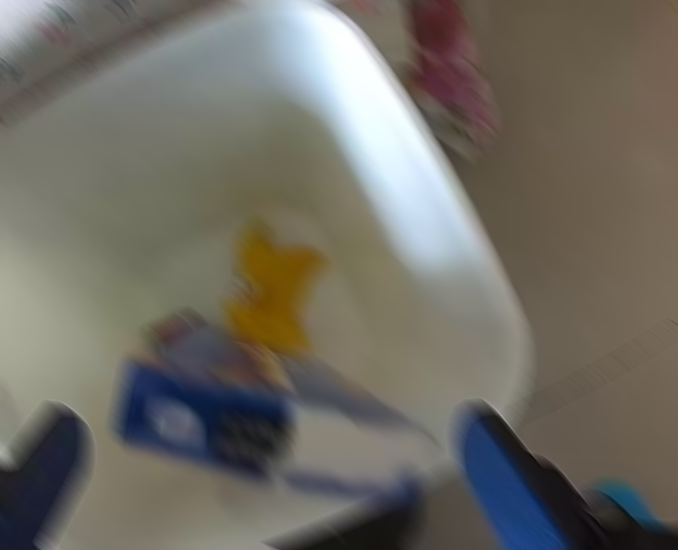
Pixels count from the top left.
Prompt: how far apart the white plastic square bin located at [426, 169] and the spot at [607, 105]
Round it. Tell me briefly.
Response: The distance is about 0.46 meters.

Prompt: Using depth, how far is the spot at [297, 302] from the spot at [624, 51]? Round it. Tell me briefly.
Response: Straight line: 0.55 meters.

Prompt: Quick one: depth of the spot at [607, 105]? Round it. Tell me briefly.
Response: 0.50 meters from the camera.

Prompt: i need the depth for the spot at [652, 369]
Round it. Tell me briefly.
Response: 0.45 meters from the camera.

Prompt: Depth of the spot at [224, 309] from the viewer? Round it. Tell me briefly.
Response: 0.41 meters from the camera.

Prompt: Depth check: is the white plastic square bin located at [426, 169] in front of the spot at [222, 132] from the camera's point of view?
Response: yep

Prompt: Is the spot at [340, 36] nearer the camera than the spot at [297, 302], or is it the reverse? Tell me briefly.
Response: Going with the spot at [340, 36].

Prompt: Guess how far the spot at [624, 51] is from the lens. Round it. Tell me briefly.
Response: Estimated at 0.52 meters.

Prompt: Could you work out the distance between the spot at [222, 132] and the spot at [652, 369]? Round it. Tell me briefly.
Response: Somewhere around 0.50 meters.

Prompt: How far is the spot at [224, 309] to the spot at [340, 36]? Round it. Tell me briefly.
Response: That's roughly 0.27 meters.

